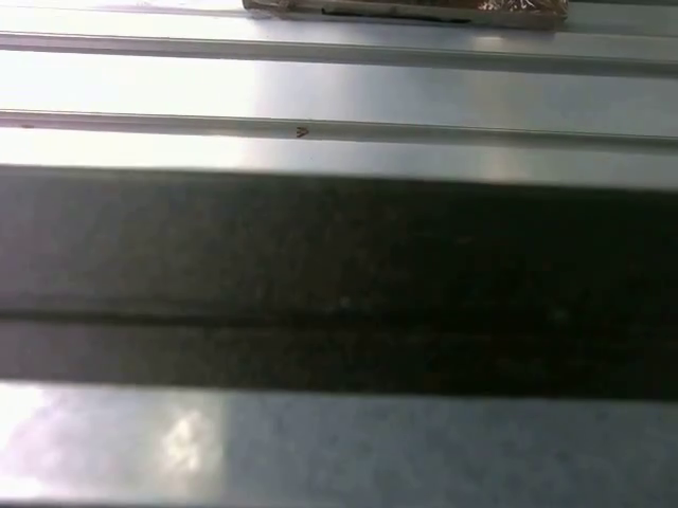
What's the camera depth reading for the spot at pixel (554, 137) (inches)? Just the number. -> 8.1
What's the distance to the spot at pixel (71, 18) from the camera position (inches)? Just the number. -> 8.1
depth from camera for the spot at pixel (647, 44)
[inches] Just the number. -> 8.3
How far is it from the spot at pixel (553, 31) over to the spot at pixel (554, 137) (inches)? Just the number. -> 2.2
